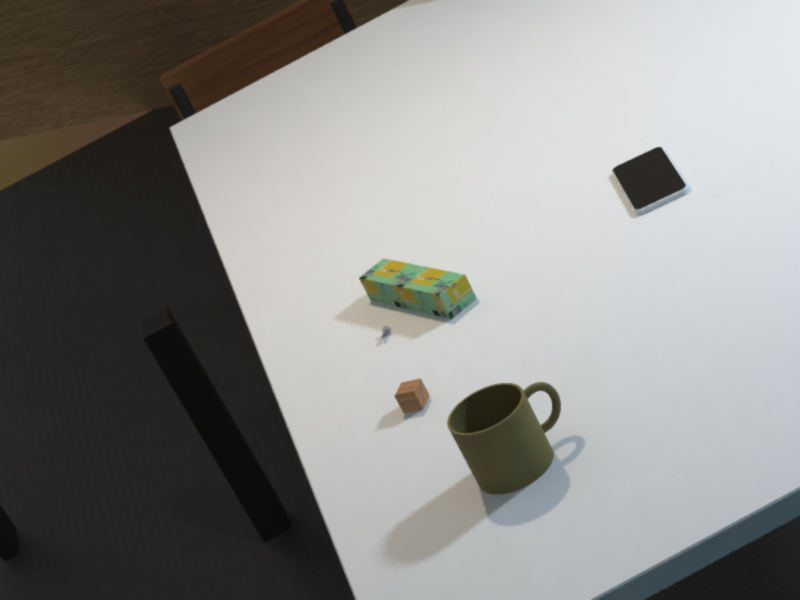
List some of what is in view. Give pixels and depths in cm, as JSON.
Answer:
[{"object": "cube", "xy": [412, 395], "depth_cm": 240.3}, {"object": "phone", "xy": [650, 180], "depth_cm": 264.4}]

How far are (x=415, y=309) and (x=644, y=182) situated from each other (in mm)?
344

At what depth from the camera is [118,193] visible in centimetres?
635.4

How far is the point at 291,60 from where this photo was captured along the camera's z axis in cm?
421.7

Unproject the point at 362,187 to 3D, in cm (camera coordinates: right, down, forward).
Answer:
(-5.7, -17.2, 308.0)

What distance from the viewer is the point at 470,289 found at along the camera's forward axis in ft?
8.49

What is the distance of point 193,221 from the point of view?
5.86 meters

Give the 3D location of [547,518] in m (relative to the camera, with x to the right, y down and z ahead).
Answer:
(0.154, 0.228, 2.099)

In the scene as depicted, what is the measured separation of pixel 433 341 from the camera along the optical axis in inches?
100.32

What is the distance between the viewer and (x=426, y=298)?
259.3 cm

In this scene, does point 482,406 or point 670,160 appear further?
point 670,160

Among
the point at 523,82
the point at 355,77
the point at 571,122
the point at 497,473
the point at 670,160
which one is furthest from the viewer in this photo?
the point at 355,77

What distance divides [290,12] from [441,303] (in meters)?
1.74

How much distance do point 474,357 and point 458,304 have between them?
13.3cm

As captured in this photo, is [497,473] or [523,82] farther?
[523,82]

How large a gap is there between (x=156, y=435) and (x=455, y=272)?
7.276 feet

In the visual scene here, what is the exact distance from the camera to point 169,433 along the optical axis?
4756mm

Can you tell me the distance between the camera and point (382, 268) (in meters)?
2.70
